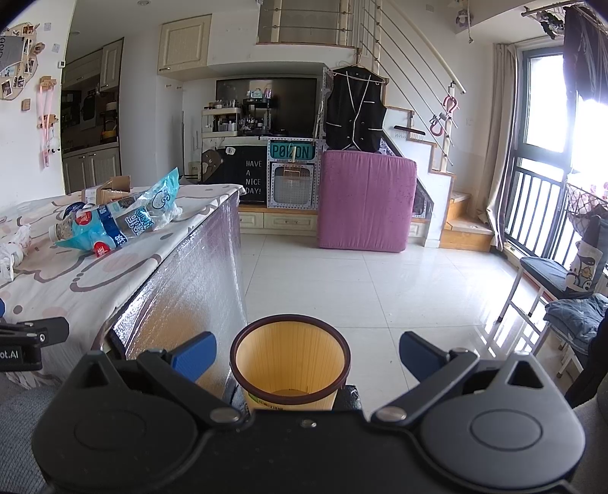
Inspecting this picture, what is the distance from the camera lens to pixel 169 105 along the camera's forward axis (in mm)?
2065

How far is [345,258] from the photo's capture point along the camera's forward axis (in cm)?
210.6

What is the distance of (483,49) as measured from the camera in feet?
6.156

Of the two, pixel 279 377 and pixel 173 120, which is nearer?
pixel 279 377

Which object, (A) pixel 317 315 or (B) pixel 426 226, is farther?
(B) pixel 426 226

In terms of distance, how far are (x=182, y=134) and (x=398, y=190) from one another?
2100mm

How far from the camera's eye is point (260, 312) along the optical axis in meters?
1.473

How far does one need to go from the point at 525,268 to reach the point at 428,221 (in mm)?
1146

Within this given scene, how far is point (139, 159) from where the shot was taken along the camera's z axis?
2.078m

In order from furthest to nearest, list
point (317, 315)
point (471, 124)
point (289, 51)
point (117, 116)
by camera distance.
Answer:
1. point (471, 124)
2. point (117, 116)
3. point (289, 51)
4. point (317, 315)

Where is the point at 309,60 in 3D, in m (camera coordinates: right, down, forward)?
(-0.010, -1.522, 1.727)

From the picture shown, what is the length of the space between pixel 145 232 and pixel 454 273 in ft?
6.901

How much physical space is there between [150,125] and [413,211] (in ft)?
7.872

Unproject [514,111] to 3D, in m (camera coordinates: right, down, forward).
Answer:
(1.974, -1.477, 1.914)

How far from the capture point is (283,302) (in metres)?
1.570

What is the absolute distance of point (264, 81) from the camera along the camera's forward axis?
2.183 m

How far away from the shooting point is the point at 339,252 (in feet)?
7.192

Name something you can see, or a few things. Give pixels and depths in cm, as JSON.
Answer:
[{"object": "bin", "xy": [291, 357], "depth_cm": 69.1}, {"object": "white tiled floor", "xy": [380, 281], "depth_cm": 183.0}]
